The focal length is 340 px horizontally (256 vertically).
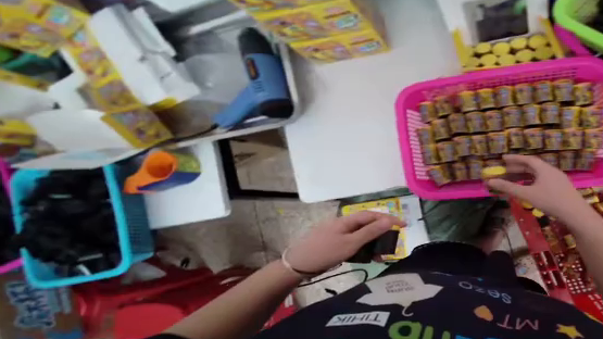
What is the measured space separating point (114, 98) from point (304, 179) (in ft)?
1.657

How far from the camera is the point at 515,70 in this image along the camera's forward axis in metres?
0.501

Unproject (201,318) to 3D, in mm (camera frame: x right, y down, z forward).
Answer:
(-88, 182, 366)

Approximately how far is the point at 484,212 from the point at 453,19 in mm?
828

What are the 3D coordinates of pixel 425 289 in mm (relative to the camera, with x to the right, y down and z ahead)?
(91, 127, 255)

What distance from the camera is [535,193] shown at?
35.2cm

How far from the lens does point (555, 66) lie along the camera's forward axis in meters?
0.457

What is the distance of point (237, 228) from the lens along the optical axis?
1948 mm

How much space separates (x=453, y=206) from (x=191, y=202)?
69.1 cm

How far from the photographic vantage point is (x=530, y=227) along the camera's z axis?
1.641 ft

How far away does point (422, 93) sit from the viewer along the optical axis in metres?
0.596

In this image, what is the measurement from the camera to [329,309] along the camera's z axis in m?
0.262

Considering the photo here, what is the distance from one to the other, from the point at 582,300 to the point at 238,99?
0.854 meters

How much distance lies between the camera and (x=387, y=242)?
38.0cm

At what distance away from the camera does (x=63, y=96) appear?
1091mm

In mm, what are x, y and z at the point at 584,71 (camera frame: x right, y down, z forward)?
(402, -204, 426)
